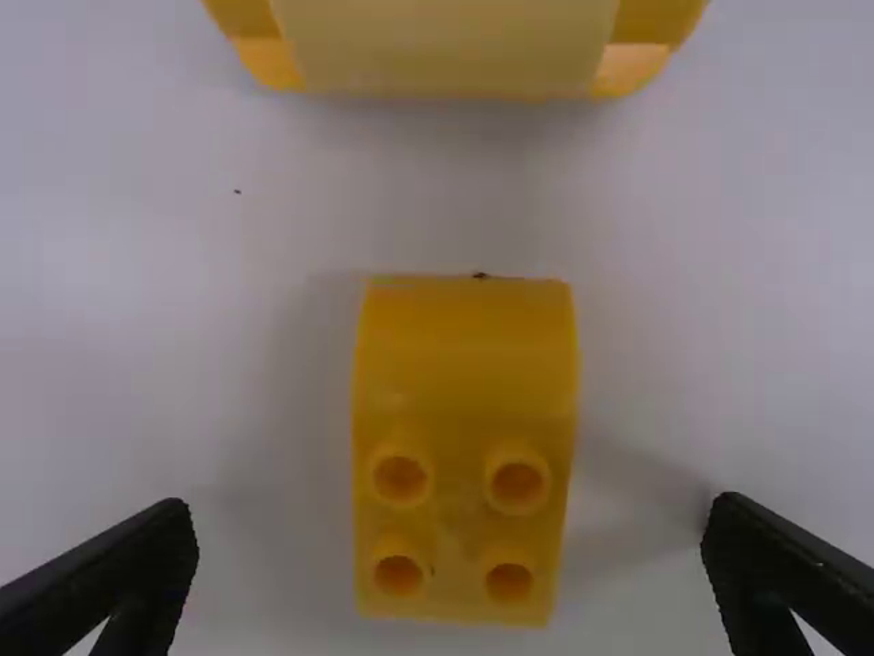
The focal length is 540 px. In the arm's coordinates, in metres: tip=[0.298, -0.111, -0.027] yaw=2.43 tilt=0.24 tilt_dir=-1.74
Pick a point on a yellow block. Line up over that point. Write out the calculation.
Yellow block: pixel (466, 453)
Spot straight below the gripper: (451, 526)
Gap right in the image: about 0.004 m
Gap up in the image: about 0.022 m
Image right, in the arm's axes = (cos(yaw), sin(yaw)) = (cos(2.43), sin(2.43)) = (-0.757, 0.653)
Image up, in the arm's axes = (-sin(yaw), cos(yaw)) = (-0.653, -0.757)
Move = gap right * image right + gap up * image up = 0.004 * (-0.757, 0.653) + 0.022 * (-0.653, -0.757) = (-0.017, -0.014) m
New position = tip + move = (0.298, -0.111) + (-0.017, -0.014) = (0.281, -0.125) m
Distance to move = sqrt((-0.017)^2 + (-0.014)^2) = 0.022 m
Lined up before moving (within 0.02 m)? 0.022 >= 0.02, so no
